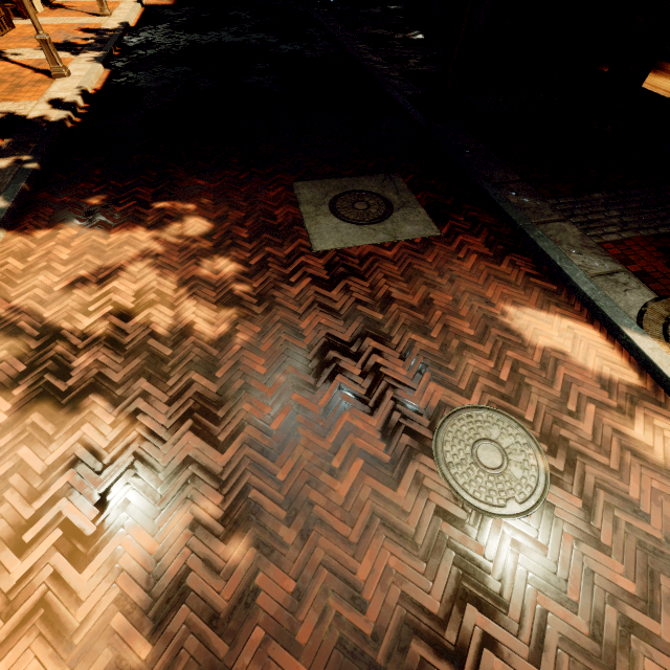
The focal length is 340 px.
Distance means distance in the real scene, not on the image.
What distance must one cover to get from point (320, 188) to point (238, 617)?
591 cm

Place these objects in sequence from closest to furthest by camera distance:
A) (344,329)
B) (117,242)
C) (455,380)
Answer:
(455,380) → (344,329) → (117,242)

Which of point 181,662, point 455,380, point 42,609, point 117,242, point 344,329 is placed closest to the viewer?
point 181,662

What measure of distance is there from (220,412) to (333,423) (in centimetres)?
113

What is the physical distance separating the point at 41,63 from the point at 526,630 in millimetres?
16103

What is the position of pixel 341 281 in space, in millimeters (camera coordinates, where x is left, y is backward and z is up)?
(-93, -4559, 734)

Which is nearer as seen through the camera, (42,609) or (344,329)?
(42,609)

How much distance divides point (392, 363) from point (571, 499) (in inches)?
78.0

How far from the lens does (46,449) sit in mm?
3072

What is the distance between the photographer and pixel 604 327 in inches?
163

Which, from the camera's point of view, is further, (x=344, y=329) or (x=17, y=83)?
(x=17, y=83)

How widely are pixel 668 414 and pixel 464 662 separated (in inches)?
124

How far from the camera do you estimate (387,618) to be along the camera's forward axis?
2.40 meters

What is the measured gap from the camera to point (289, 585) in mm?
2496

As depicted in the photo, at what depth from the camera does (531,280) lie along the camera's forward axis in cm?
466

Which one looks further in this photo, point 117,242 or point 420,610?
point 117,242

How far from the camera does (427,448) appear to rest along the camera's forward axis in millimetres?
3164

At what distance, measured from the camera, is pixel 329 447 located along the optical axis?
3145mm

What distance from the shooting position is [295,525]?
274cm

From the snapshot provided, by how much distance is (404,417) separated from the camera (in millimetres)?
3354

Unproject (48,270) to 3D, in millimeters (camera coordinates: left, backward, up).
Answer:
(3889, -4551, 875)

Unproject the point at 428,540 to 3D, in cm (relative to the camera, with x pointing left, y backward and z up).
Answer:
(-75, -270, -166)

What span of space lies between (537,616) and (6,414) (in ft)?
16.1
